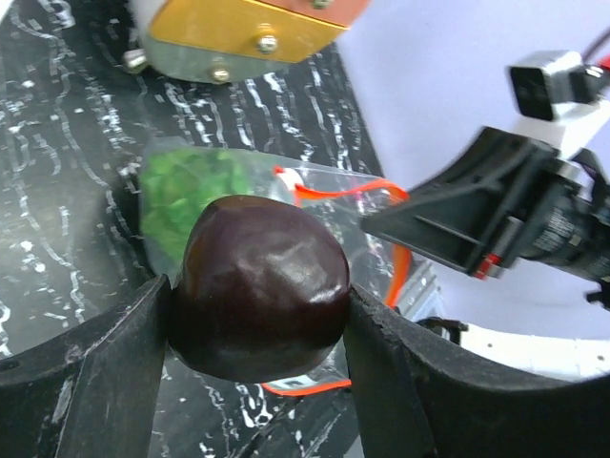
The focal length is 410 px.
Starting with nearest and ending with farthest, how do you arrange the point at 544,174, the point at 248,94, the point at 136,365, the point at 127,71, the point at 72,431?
the point at 72,431, the point at 136,365, the point at 544,174, the point at 127,71, the point at 248,94

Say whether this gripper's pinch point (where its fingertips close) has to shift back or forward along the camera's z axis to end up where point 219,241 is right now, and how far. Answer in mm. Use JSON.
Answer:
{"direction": "back", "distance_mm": 32}

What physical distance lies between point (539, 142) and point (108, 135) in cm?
38.1

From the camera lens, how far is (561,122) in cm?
29.8

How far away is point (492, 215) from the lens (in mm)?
298

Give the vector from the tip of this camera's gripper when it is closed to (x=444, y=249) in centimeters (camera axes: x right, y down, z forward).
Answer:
(11.8, -0.5, 16.2)

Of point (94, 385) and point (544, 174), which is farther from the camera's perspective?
point (544, 174)

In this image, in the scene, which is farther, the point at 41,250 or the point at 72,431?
the point at 41,250

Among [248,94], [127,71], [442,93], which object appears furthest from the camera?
[442,93]

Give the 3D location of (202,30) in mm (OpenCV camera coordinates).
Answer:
(-95, -184, 374)

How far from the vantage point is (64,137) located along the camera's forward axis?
0.375m

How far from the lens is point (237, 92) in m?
0.573

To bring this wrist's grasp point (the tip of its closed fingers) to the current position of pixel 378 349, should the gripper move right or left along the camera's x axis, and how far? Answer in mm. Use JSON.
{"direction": "right", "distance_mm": 36}

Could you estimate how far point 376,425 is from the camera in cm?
10.2

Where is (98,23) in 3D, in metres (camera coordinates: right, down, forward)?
(-0.225, -0.224, 0.426)

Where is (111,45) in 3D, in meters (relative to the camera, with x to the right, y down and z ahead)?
(-0.213, -0.203, 0.433)

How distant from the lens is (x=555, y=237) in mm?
312

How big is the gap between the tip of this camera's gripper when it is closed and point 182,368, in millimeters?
327

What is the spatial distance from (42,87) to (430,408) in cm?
43.3

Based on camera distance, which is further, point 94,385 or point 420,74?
point 420,74

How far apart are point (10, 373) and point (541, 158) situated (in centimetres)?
30.5

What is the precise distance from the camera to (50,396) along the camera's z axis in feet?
0.198

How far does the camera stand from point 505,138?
11.71 inches

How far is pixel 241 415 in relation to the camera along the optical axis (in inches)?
18.68

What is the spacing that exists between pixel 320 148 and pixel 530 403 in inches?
26.47

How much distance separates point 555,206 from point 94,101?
16.36 inches
